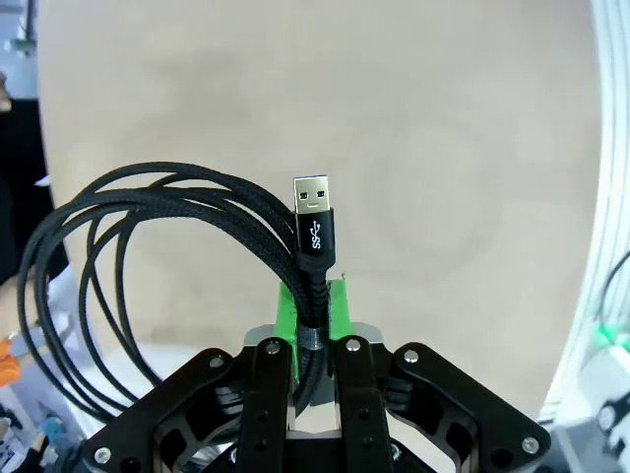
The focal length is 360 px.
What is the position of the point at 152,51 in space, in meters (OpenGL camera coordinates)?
(-0.152, 0.178, -0.276)

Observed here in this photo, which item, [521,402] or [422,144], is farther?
[521,402]

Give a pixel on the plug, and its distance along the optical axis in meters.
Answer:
(313, 213), 0.125 meters

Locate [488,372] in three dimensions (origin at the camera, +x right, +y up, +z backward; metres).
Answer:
(0.194, -0.146, -0.348)

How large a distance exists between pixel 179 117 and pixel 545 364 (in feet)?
1.533

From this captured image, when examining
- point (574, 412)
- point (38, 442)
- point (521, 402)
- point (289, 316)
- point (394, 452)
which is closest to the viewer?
point (394, 452)

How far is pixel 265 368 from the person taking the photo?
3.98 inches

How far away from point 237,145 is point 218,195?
17.8 centimetres

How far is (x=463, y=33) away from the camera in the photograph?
0.786ft

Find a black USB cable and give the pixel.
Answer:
[315,236]

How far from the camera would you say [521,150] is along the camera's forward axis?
265mm

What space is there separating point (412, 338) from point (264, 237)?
0.260 metres

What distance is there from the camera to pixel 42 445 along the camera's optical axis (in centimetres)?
204.9

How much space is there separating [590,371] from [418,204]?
502 mm

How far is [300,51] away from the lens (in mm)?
264

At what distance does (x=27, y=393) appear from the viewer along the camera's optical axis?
2171mm

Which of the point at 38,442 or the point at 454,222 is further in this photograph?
the point at 38,442

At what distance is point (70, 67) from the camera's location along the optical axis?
11.34 inches

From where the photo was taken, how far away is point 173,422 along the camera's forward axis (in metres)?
0.084
